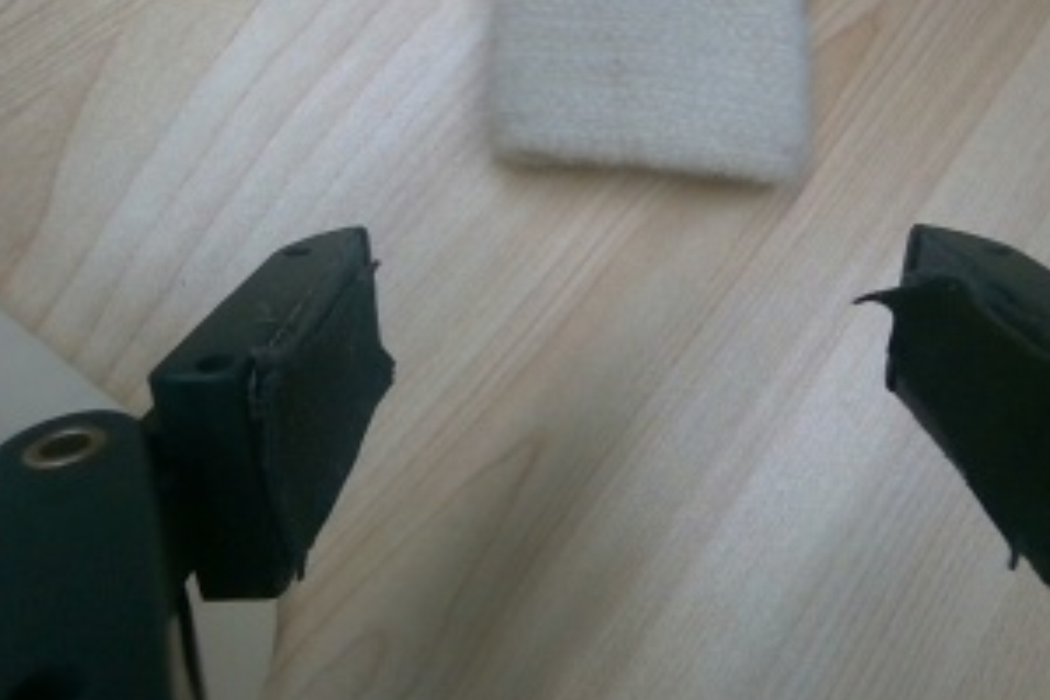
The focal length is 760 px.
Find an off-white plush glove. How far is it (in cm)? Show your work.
Position in the image: (649, 71)
Opposite edges: (495, 26), (803, 26)
Size in the image = 803 - 495 = 308 px
Actual size: about 7.5 cm
Depth = focal length * actual size / size in the image = 760 * 7.5 / 308 = 18.5 cm
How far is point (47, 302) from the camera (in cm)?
15.8
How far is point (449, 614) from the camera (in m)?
0.15
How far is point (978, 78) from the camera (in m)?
0.20
